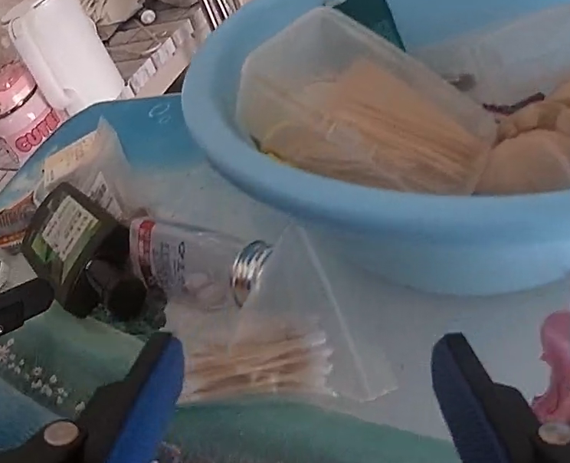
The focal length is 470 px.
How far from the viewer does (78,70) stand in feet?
2.10

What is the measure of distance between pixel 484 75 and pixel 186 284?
0.548 feet

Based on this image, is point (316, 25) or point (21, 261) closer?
point (316, 25)

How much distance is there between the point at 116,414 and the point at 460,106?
0.527ft

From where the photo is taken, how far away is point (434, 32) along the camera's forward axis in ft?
0.92

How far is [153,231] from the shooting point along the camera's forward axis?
22.8 centimetres

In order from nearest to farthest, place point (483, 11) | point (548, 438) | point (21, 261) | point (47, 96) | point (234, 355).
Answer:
point (548, 438) < point (234, 355) < point (483, 11) < point (21, 261) < point (47, 96)

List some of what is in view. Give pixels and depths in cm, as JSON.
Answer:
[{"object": "blue basin", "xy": [467, 236], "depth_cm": 11.0}, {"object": "swab bag", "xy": [268, 359], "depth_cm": 19.3}]

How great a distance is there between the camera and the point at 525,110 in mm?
167

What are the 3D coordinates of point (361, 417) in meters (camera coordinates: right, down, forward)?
(0.030, 0.075, 0.177)

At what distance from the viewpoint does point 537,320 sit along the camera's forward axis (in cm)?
18.1

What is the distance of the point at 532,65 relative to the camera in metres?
0.17

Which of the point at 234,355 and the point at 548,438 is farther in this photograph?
the point at 234,355

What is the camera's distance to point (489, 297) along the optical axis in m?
0.20

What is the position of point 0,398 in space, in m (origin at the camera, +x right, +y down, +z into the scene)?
(-0.169, 0.100, 0.230)

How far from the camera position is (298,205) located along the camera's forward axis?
130 millimetres

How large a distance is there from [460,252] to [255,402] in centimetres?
10.7

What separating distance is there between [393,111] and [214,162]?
2.69 inches
